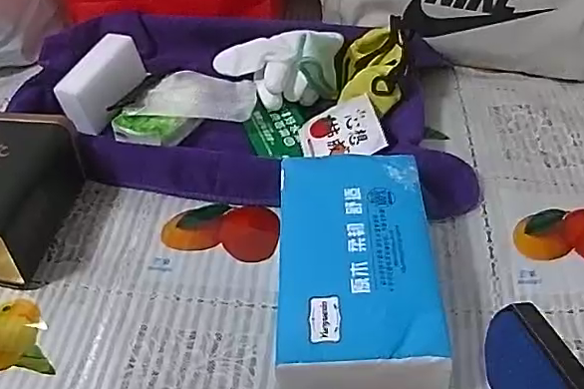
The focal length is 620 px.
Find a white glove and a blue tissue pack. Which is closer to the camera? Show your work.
White glove: at (294, 65), depth ≈ 50.8 cm
Blue tissue pack: at (361, 321), depth ≈ 28.5 cm
Compare the depths: 28.5 < 50.8
Closer to the camera: blue tissue pack
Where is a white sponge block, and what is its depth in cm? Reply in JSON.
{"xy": [112, 69], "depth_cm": 52.0}
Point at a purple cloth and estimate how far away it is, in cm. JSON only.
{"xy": [216, 164], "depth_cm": 43.8}
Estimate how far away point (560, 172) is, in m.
0.431
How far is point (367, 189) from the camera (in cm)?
36.0
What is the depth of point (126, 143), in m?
0.458
